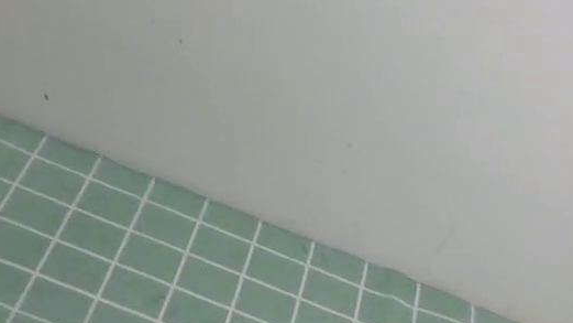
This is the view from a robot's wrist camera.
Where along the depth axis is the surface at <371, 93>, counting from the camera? 72.7 centimetres
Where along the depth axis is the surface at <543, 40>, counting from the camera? 67.4 centimetres
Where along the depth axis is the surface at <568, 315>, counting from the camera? 82.3 centimetres
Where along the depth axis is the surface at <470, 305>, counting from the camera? 83.3 centimetres
